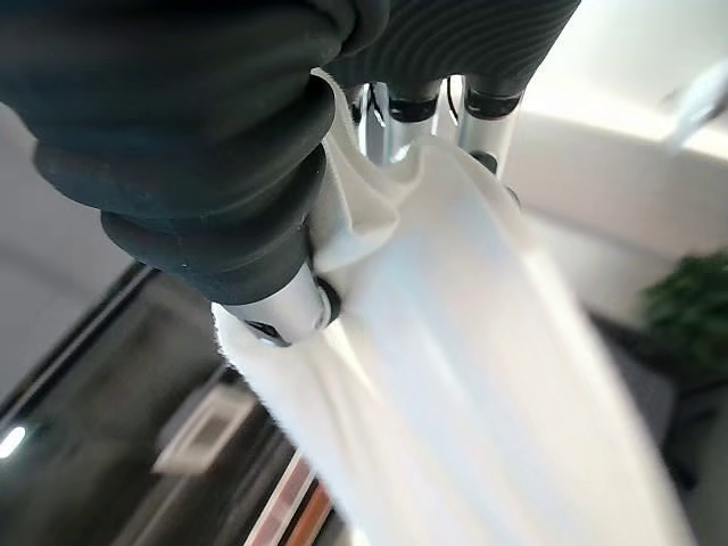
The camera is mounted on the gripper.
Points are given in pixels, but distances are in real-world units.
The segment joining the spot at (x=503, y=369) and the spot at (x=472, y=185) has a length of 55 millimetres.
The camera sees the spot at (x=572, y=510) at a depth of 123 millimetres.
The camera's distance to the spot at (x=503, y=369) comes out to 108 millimetres.
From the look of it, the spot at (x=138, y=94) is 43 millimetres from the camera.
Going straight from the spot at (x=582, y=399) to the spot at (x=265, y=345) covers 99 millimetres.
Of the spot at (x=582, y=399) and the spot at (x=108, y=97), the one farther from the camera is the spot at (x=582, y=399).
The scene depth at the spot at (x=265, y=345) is 98 millimetres.
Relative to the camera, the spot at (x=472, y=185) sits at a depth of 106 millimetres.
